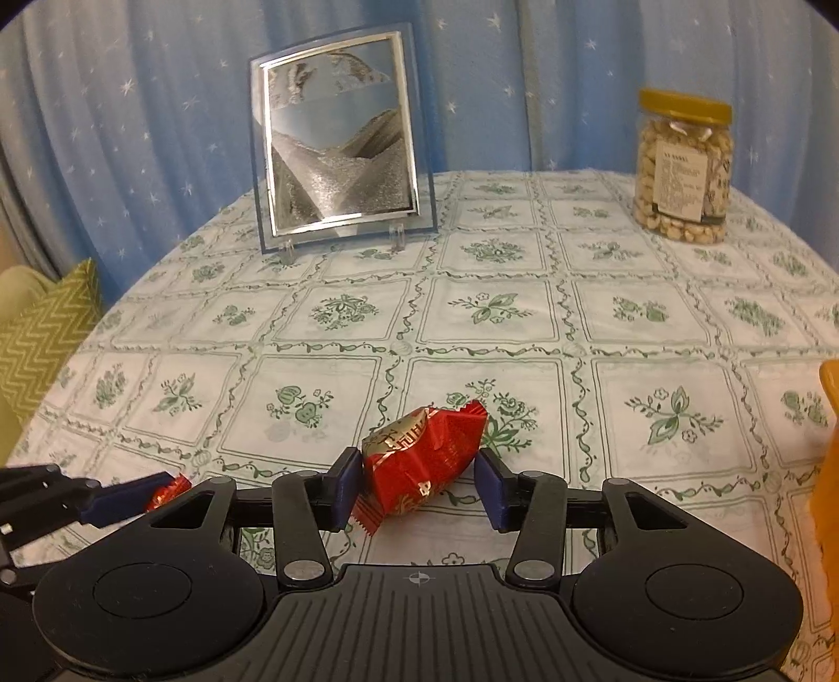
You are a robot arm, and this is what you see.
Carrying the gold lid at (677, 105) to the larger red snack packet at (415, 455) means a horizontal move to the left in the frame.
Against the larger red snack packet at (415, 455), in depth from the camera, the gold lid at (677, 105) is farther.
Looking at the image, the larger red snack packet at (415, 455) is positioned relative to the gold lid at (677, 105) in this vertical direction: down.
